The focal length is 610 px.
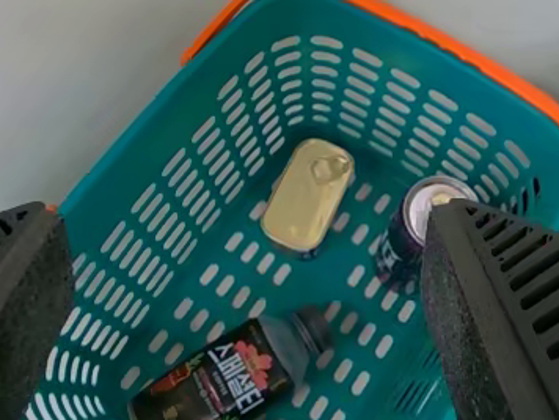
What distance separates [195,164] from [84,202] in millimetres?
118

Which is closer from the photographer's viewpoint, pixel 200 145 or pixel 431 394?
pixel 431 394

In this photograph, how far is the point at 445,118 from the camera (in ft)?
1.569

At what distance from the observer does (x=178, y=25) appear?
1.708ft

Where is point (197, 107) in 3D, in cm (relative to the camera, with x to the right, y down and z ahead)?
(-5.8, -7.2, 43.0)

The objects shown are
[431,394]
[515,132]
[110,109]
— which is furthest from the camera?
[110,109]

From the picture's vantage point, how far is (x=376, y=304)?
55.1cm

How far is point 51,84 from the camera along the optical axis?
44.4cm

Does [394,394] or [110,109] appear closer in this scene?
[394,394]

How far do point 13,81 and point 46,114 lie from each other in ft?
0.154

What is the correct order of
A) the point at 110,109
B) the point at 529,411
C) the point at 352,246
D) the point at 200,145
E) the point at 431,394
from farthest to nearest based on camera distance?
the point at 352,246 > the point at 110,109 > the point at 200,145 > the point at 431,394 > the point at 529,411

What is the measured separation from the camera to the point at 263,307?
55.5cm

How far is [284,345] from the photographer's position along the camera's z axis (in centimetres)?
48.4

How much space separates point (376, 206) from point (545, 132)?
200 millimetres

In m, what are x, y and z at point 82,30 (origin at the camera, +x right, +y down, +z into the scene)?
(-0.142, -0.129, 0.435)

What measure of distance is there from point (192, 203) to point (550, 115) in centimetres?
27.8

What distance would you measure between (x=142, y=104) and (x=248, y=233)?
15.3cm

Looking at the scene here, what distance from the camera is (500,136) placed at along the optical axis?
0.449 m

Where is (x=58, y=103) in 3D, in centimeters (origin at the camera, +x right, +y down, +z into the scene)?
(-16.7, -8.1, 46.1)

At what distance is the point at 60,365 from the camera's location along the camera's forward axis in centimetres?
45.4

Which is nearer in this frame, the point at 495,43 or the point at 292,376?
the point at 292,376

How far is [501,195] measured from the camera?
48.5cm

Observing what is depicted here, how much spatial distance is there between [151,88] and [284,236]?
17.6cm
